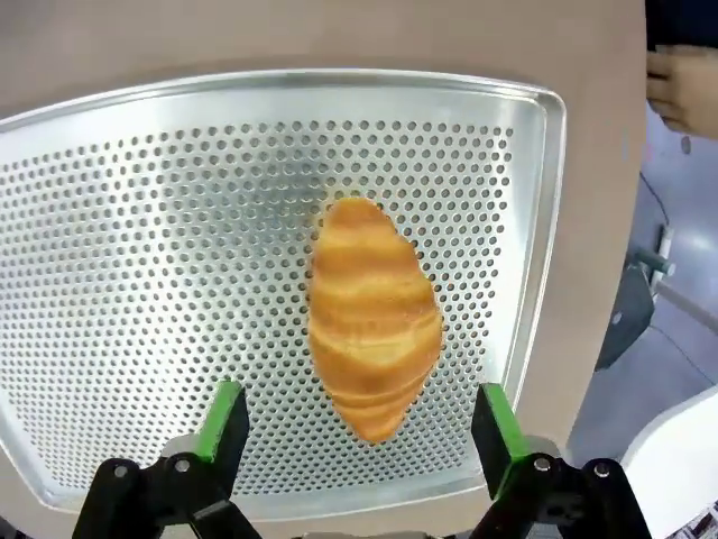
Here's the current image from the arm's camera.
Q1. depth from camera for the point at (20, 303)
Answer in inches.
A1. 7.4

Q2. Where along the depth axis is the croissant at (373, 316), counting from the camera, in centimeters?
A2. 18.0

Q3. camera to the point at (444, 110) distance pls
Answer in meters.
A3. 0.193

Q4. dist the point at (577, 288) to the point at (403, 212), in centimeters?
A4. 14.1

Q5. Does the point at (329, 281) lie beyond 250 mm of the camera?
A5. No.

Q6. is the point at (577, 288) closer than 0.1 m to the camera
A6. No.

